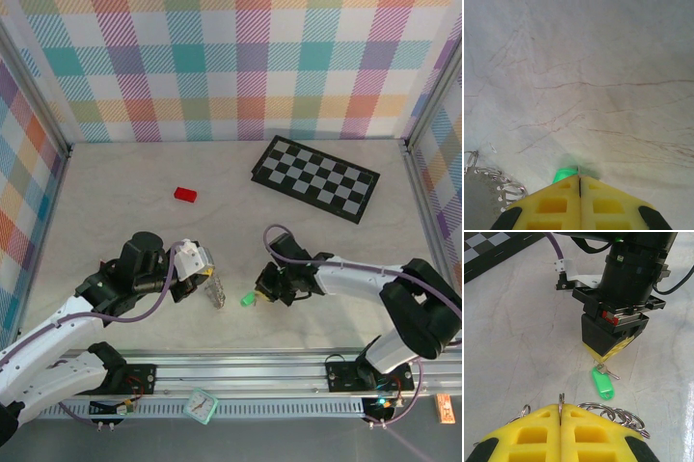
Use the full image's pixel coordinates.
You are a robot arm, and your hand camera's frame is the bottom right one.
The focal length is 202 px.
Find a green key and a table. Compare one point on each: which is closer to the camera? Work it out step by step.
Green key: at (603, 385), depth ~ 27.5 cm
Table: at (501, 344), depth ~ 34.3 cm
Compare the depths: 27.5 < 34.3
Closer: green key
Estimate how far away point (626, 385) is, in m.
0.277
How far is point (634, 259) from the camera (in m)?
0.183
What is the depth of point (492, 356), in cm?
33.2
